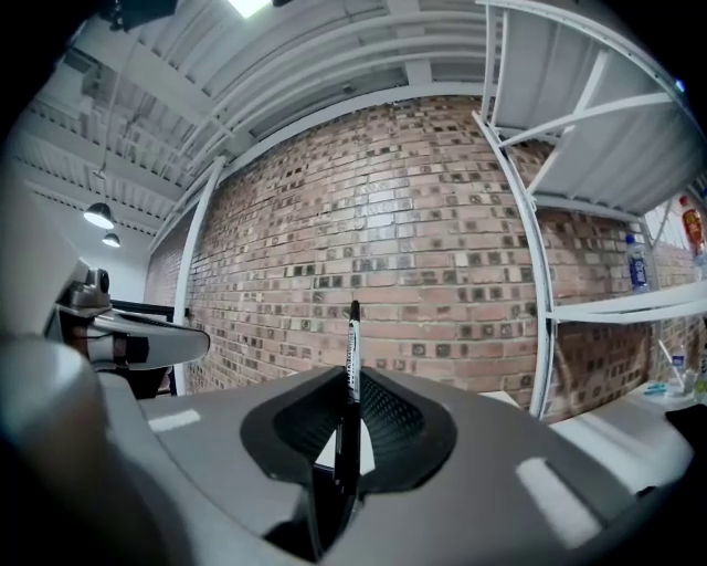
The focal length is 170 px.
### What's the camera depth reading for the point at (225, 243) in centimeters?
Roughly 103.7 centimetres.

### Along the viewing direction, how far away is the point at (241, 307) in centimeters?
Roughly 84.1 centimetres.

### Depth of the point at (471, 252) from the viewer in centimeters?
Roughly 50.6 centimetres.

